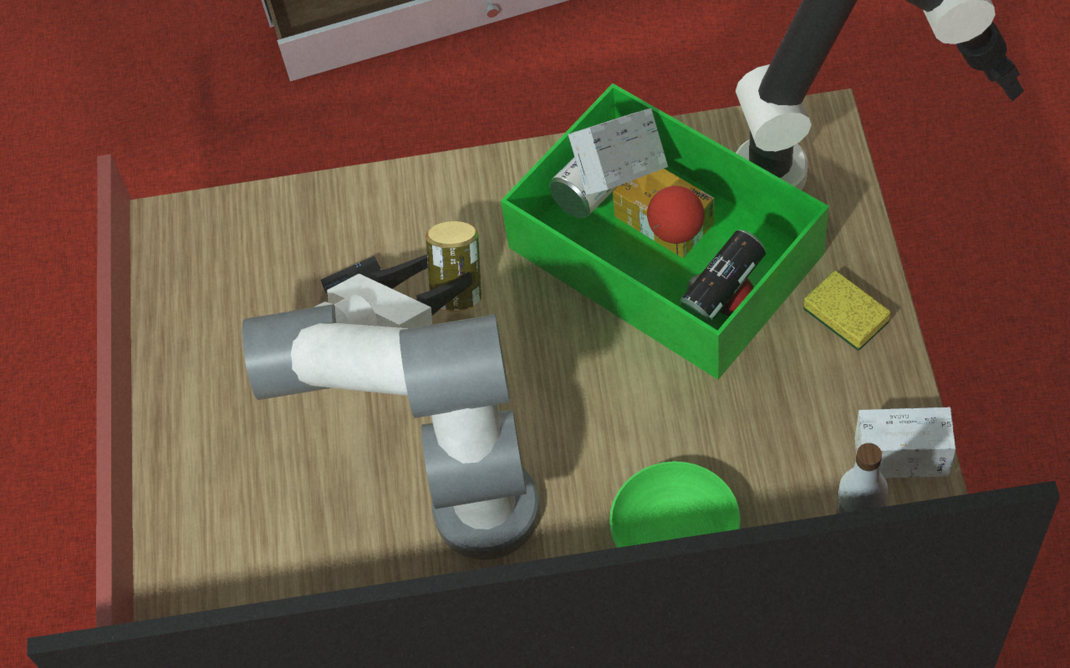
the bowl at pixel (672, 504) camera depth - 2.37 meters
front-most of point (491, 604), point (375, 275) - point (491, 604)
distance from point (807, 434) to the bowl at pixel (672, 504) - 0.21 meters
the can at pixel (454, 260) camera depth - 2.46 meters
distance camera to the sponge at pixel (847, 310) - 2.48 meters
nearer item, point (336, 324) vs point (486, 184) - point (336, 324)
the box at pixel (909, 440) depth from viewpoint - 2.31 meters
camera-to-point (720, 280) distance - 2.41 meters
